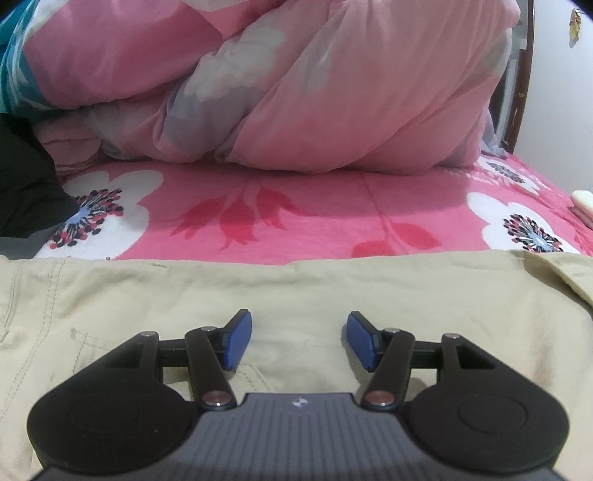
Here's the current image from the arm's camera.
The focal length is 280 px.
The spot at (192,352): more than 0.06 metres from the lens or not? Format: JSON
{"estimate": true}
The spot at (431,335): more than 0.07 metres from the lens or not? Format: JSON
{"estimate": true}
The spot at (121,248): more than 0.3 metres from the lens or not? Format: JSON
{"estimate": false}
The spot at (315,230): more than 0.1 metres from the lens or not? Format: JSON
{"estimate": true}
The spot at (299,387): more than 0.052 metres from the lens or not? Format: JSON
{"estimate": true}
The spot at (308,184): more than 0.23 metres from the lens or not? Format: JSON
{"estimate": true}
